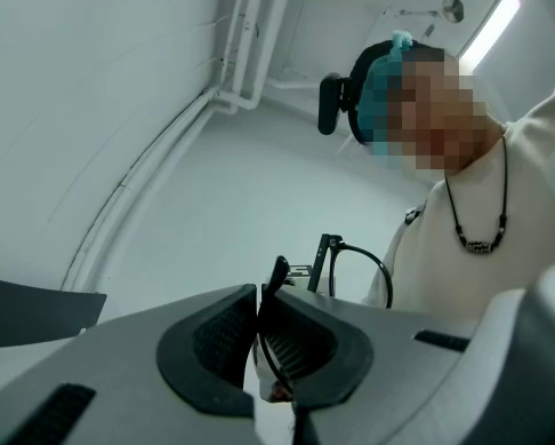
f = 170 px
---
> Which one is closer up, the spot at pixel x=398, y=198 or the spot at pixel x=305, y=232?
the spot at pixel x=305, y=232
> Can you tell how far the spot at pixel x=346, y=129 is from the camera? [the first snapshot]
1.99 metres
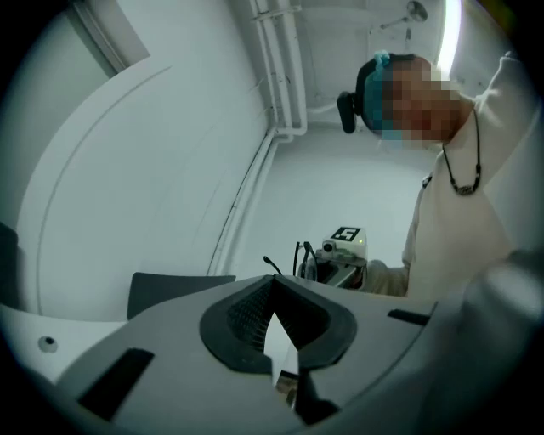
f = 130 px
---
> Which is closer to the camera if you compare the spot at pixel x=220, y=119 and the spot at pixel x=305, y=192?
the spot at pixel x=220, y=119
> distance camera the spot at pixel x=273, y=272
1.02 metres
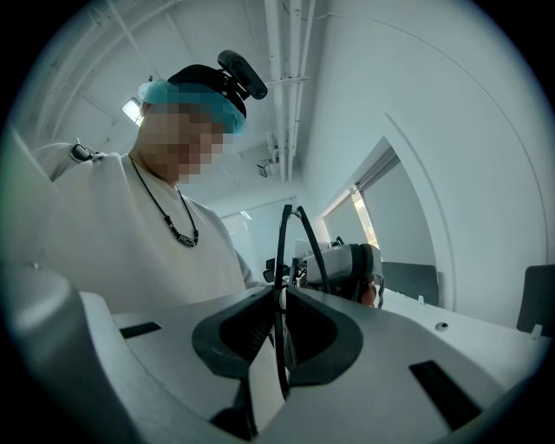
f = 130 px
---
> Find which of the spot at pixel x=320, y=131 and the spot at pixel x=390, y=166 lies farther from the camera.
the spot at pixel x=320, y=131
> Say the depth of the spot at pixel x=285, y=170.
2.48 metres
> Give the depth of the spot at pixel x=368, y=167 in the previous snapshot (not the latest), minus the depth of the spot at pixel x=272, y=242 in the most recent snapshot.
-1.26 metres
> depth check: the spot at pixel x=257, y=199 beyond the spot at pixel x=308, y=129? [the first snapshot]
no
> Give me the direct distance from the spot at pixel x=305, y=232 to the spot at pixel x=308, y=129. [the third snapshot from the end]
1.29 metres
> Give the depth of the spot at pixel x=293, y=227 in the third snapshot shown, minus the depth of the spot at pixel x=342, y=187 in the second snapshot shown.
1.36 metres
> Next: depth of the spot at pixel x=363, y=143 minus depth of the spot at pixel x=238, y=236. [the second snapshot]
0.38 metres
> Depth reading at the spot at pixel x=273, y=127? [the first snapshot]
1.65 metres
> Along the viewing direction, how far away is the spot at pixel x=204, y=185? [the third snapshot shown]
2.85 metres
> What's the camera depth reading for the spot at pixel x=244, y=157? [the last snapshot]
2.87 metres
